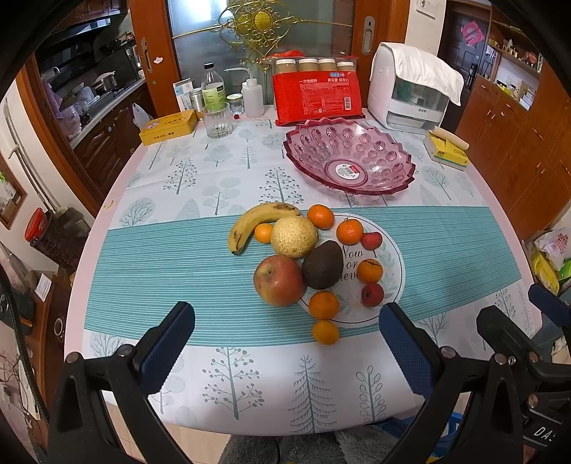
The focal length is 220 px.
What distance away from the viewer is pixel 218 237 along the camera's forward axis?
37.1 centimetres

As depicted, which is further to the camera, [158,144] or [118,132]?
[118,132]

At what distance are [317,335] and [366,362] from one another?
0.087 m

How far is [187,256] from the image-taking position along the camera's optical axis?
349 mm

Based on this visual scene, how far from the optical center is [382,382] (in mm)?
239

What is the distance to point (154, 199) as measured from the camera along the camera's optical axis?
42.7 centimetres

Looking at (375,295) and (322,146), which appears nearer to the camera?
(375,295)

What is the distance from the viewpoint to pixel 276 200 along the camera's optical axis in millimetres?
415

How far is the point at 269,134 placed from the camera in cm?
54.8

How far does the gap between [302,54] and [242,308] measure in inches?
26.61

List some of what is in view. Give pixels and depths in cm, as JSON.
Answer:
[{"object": "yellow tin", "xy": [168, 126], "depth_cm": 53.9}, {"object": "pale melon", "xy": [293, 236], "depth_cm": 29.0}, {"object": "dark avocado", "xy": [322, 265], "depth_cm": 28.7}, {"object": "red cup package", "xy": [318, 96], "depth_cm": 51.6}, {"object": "yellow tissue pack", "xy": [446, 151], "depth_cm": 46.7}, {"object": "red apple", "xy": [279, 280], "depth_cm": 27.1}]

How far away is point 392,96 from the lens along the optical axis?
18.81 inches

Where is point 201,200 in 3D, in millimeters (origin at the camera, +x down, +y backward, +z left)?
(-84, -419, 167)

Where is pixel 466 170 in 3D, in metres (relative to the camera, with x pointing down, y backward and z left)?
(-0.231, -0.500, -0.591)

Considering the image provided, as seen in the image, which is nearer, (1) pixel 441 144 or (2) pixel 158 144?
(1) pixel 441 144

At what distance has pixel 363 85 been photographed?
603 mm

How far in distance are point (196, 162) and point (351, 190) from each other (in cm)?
37.6

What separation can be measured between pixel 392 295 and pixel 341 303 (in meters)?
0.087
